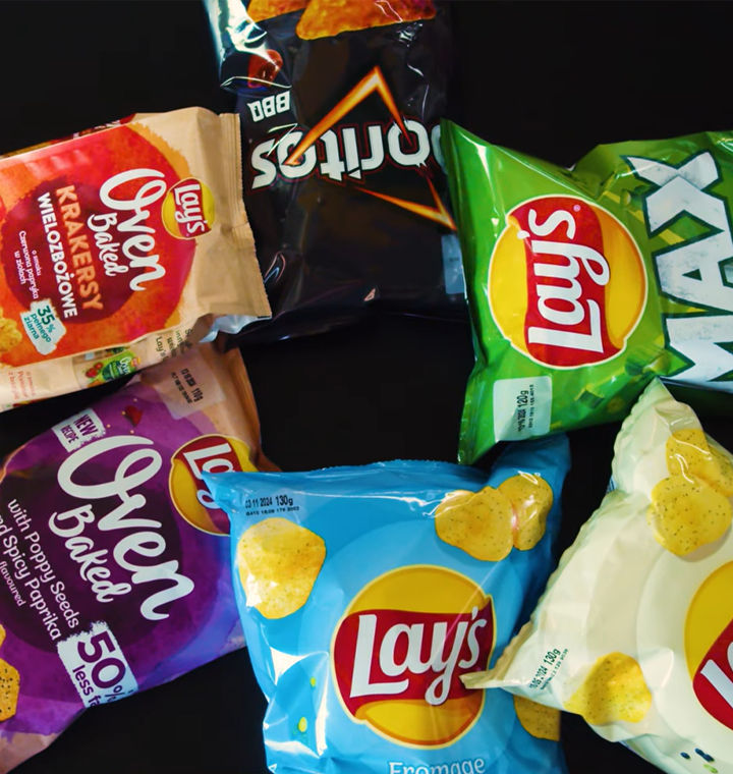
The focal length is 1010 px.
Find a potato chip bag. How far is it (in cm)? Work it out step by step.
Pixel: (390, 613)
Endpoints: (335, 470), (451, 772)
Apparent span = √((451 - 335)² + (772 - 470)²) = 324 px
Physical span ≈ 18.5 cm
Distance = focal length · physical span / apparent span = 1010 · 18.5 / 324 = 57.7 cm
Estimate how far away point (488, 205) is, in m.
0.60
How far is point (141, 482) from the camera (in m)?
0.62
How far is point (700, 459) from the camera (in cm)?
56.3
